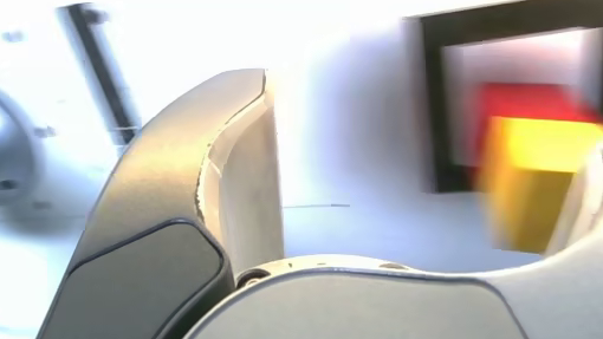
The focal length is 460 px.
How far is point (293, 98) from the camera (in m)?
0.261
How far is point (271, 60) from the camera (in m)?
0.253
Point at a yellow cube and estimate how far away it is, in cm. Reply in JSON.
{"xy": [532, 158], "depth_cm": 16.8}
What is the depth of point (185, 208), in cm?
7.5
